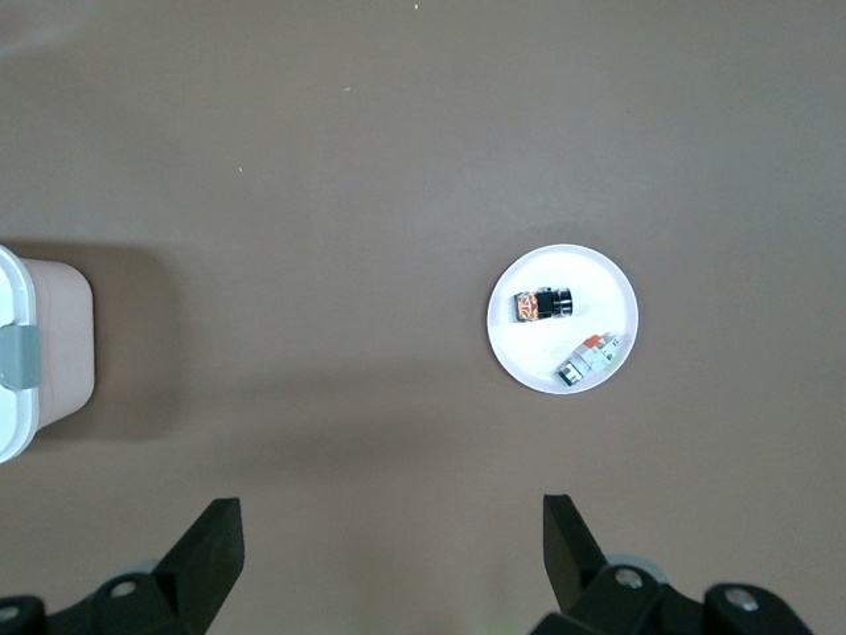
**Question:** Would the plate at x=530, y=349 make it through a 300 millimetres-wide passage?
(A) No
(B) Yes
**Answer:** B

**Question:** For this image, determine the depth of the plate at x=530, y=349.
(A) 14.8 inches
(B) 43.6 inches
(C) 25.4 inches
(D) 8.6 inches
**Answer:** C

